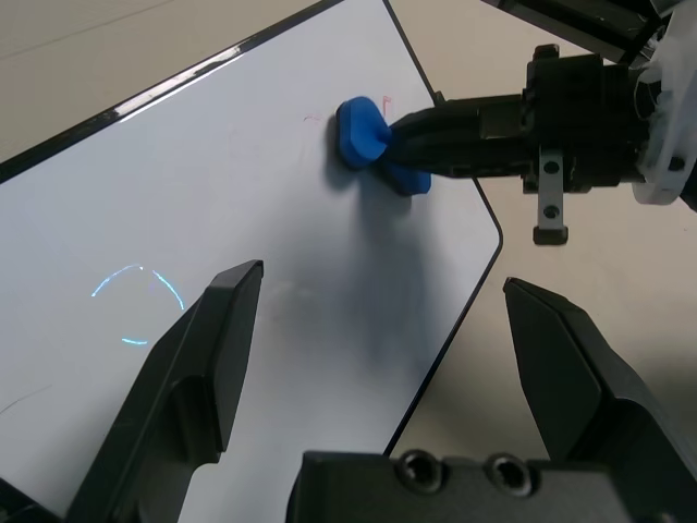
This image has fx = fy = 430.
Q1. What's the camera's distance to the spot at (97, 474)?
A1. 6.1 cm

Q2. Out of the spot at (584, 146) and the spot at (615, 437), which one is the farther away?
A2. the spot at (584, 146)

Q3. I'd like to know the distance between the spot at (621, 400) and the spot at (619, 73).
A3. 17.2 cm

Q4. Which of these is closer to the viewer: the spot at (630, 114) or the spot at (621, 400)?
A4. the spot at (621, 400)

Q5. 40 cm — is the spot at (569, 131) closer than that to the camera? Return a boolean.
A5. true

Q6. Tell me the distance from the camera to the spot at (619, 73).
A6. 18.9 cm

